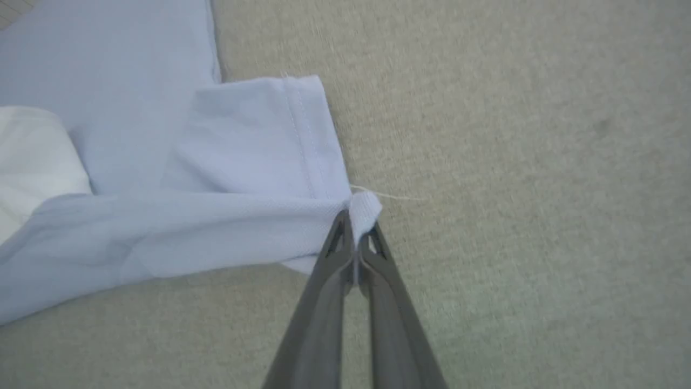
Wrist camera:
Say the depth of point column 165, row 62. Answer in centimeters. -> 16.8 cm, roughly.
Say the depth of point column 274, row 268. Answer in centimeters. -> 14.0 cm, roughly.
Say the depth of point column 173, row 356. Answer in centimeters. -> 14.0 cm, roughly.
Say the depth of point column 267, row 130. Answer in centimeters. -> 14.6 cm, roughly.
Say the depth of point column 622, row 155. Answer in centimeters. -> 12.6 cm, roughly.
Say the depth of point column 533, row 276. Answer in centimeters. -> 12.6 cm, roughly.
